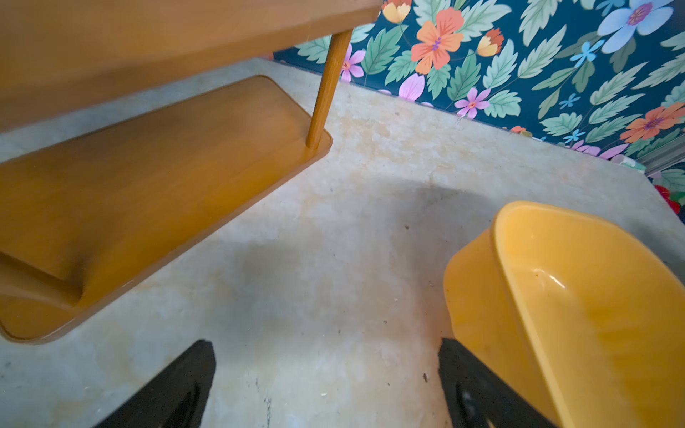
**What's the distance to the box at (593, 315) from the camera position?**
about 238 mm

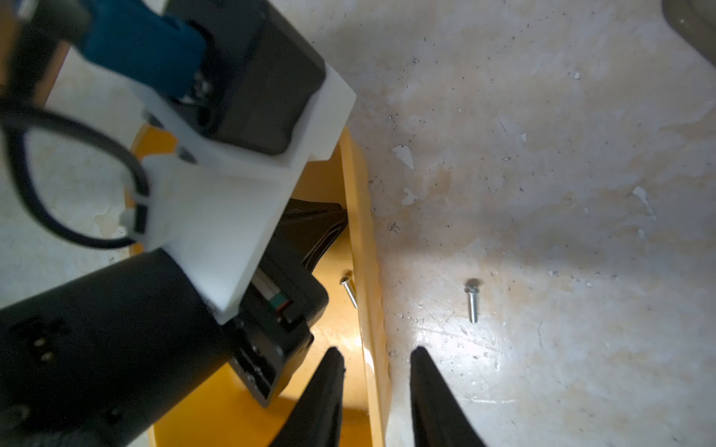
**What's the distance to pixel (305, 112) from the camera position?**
about 83 mm

